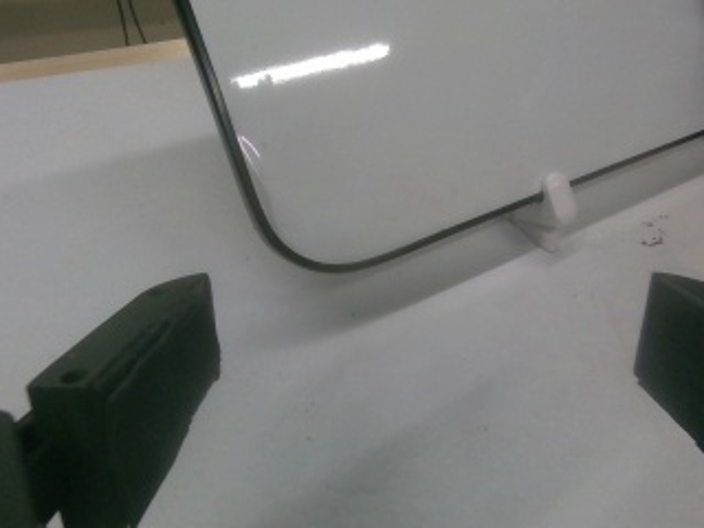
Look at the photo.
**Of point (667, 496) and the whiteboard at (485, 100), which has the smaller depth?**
Point (667, 496)

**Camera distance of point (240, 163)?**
About 15.8 cm

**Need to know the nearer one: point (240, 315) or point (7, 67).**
Point (240, 315)

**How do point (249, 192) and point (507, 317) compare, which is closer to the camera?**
Point (249, 192)

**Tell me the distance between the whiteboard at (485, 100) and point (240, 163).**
About 10.0 cm

